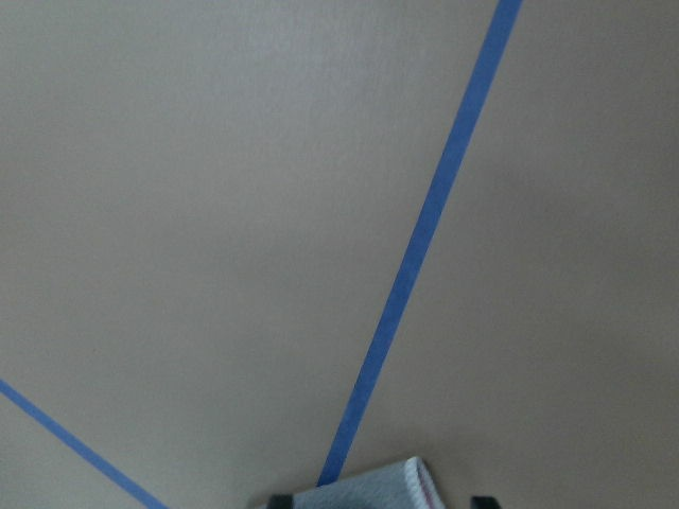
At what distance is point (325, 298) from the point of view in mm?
268

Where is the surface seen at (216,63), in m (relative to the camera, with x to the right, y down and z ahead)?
(-0.072, -0.111, 0.287)

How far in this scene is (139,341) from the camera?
323mm

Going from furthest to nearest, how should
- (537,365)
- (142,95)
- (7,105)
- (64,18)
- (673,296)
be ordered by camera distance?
1. (7,105)
2. (64,18)
3. (142,95)
4. (537,365)
5. (673,296)

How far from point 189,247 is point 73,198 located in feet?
0.344

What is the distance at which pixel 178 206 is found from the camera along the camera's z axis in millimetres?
304

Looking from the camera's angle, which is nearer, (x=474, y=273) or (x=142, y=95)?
(x=474, y=273)

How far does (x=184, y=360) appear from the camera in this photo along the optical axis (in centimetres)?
30.9

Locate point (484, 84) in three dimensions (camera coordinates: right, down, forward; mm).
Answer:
(68, -79, 230)

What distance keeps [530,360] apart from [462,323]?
0.035 metres

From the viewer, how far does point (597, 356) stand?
21.7cm

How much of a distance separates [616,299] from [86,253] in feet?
1.054

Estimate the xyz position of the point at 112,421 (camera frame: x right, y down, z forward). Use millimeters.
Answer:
(-156, 116, 336)

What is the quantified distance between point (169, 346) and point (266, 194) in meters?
0.120

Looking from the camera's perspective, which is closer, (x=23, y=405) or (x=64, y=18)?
(x=64, y=18)

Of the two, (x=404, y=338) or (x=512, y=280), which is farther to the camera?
(x=404, y=338)

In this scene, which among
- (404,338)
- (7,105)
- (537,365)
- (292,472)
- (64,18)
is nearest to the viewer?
(537,365)

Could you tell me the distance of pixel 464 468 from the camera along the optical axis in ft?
0.796

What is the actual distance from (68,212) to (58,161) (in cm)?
3.7

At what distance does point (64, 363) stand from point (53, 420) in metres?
0.046

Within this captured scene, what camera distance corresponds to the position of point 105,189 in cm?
32.7

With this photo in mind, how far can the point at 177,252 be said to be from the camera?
30.6 centimetres

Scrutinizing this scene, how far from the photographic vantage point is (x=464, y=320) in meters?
0.239
